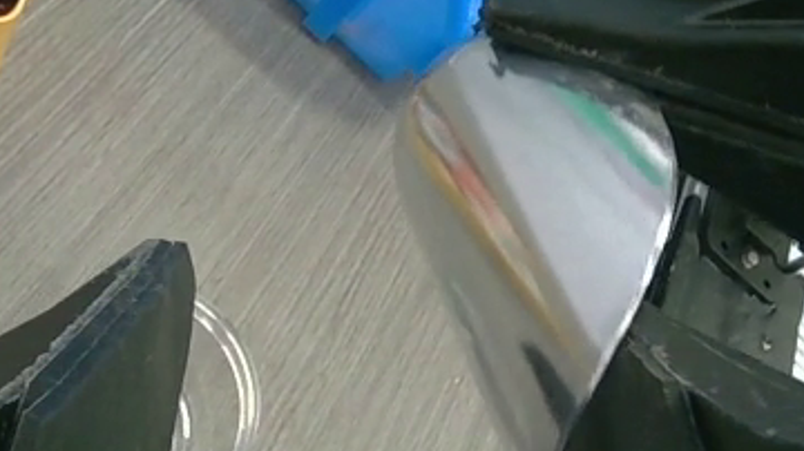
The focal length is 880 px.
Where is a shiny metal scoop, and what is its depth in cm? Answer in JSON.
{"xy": [539, 181], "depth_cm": 12.9}
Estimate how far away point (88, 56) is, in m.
0.39
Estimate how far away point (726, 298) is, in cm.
54.7
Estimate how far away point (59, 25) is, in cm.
39.1
